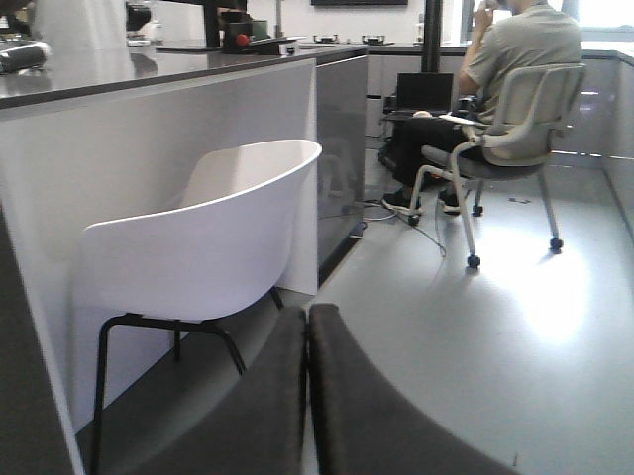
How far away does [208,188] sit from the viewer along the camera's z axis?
1.374 metres

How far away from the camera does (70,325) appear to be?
1231 millimetres

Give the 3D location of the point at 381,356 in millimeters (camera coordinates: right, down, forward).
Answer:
(253, 467, 1629)

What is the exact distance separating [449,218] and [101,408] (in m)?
2.100

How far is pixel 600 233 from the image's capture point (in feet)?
8.288

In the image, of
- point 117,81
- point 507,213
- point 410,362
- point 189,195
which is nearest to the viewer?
point 117,81

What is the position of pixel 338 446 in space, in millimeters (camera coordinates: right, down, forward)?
(4, 30, 64)

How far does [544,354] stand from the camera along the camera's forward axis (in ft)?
5.330

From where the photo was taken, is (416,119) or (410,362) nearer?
(410,362)

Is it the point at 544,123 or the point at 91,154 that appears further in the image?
the point at 544,123

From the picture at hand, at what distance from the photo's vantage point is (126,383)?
1.467 metres

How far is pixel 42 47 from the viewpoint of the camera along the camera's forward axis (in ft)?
3.324

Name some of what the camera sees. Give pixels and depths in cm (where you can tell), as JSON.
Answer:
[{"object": "white chair", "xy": [208, 238], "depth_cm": 87.8}, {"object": "seated person", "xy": [515, 48], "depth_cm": 190.7}, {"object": "floor", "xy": [515, 326], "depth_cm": 178.1}, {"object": "grey tabletop", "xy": [148, 69]}]

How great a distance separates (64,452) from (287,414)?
1.001 meters

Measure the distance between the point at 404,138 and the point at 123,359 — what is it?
1789mm

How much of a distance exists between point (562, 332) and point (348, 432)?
1.940 metres

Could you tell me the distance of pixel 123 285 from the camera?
95.1cm

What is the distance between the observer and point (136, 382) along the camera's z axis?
151.4 centimetres
